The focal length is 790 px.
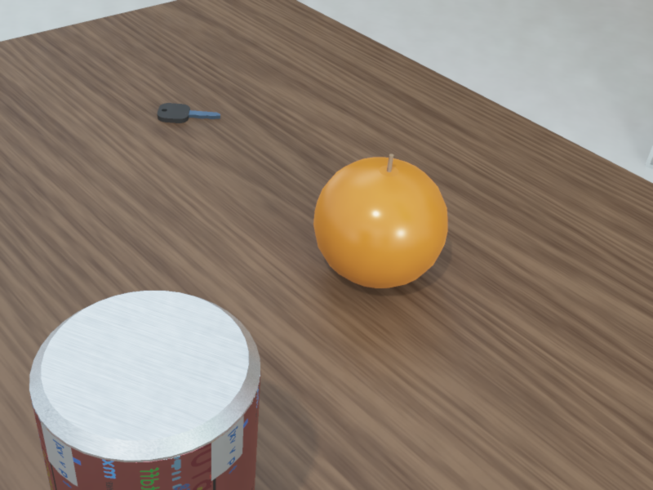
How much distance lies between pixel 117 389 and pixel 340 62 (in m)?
0.497

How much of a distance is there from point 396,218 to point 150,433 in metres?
0.214

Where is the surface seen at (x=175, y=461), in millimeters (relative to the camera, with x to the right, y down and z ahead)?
(-45, 65, 238)

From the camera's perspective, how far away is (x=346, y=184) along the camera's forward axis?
43.1 centimetres

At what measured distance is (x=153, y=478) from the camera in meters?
0.239

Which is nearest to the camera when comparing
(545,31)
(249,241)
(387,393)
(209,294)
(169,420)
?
(169,420)

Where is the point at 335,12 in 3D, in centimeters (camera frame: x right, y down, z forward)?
(2.8, -69.8, 239.0)

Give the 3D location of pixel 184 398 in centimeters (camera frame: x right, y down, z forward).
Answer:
(-4.4, 4.8, 24.7)

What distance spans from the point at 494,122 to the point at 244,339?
420 mm

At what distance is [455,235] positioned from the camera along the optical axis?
51.1cm

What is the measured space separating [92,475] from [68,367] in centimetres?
3.5

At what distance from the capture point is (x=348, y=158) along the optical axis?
0.573 meters

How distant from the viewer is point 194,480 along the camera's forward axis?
0.812 feet

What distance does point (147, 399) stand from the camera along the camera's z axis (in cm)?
24.6

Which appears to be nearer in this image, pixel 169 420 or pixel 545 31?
pixel 169 420

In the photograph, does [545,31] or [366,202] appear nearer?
[366,202]

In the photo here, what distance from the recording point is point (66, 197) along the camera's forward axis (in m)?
0.507

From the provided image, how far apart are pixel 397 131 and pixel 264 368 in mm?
267

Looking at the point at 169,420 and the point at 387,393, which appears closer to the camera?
the point at 169,420

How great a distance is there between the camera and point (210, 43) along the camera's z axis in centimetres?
70.1

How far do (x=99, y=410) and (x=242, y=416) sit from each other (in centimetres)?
4.3

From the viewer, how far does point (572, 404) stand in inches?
16.00

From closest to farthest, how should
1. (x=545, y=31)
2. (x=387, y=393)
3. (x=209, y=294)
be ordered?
(x=387, y=393)
(x=209, y=294)
(x=545, y=31)
